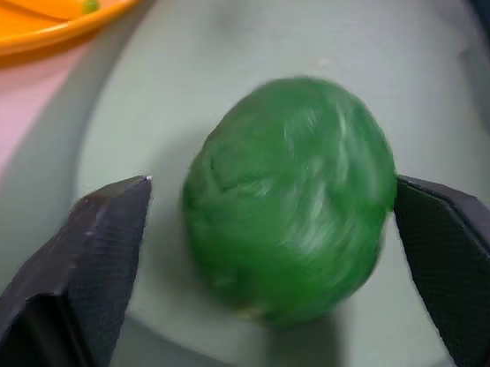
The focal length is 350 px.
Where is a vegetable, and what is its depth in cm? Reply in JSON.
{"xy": [290, 195], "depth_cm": 7.5}
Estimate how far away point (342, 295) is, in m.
0.080
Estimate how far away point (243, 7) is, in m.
0.217
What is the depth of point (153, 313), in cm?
10.2
